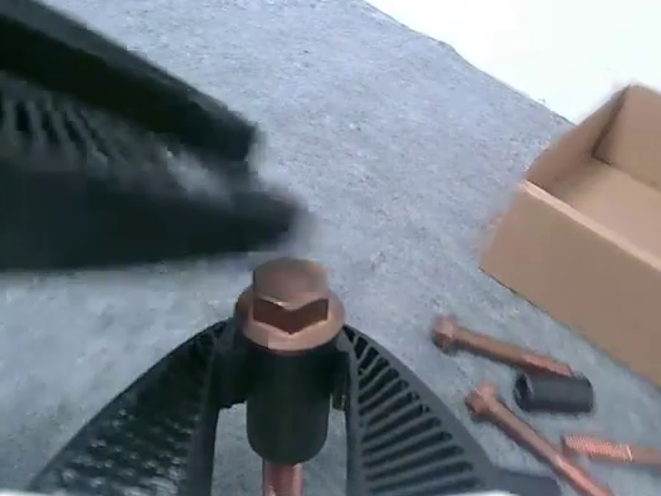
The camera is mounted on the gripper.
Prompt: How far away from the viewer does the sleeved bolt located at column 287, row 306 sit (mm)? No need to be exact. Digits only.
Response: 114

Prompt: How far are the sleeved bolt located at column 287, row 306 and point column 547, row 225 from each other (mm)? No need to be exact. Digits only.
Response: 219

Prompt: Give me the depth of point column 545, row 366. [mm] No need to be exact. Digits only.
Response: 296

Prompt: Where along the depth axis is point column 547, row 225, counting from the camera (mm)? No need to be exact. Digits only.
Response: 296

